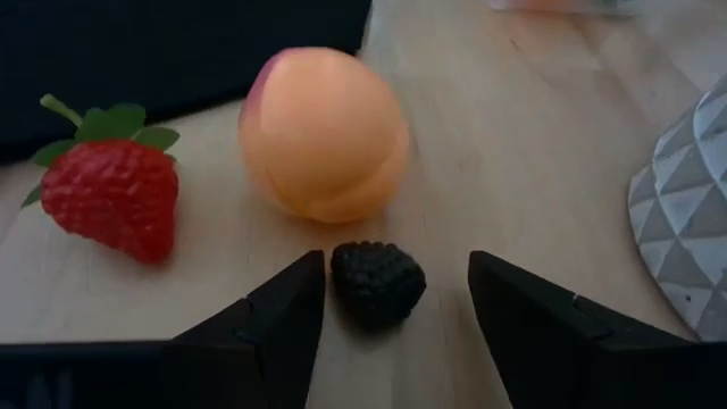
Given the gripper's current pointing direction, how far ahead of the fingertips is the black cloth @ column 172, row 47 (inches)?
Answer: 3 in
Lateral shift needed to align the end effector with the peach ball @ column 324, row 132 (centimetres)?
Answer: 2 cm left
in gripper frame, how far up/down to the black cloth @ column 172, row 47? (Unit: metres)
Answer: 0.07 m up
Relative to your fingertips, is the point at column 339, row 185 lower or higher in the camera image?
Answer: higher
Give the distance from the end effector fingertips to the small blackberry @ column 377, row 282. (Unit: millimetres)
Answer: 17 mm
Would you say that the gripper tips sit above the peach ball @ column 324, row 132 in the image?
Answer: no
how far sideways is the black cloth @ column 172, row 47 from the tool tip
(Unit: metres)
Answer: 0.10 m left
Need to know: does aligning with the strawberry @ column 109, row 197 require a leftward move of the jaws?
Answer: yes
